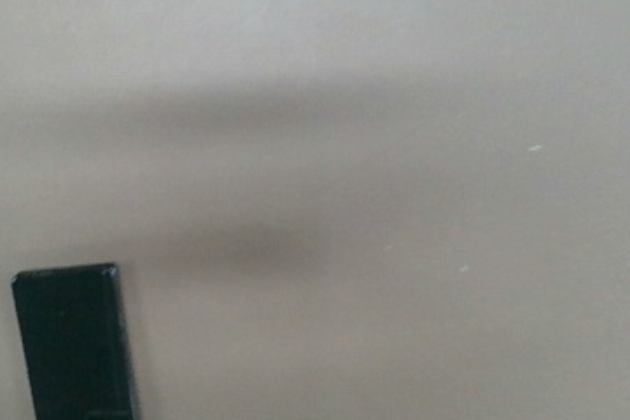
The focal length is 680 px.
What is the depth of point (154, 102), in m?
0.440
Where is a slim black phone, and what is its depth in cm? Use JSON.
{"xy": [70, 307], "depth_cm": 46.1}
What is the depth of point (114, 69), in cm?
43.5
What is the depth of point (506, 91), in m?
0.438
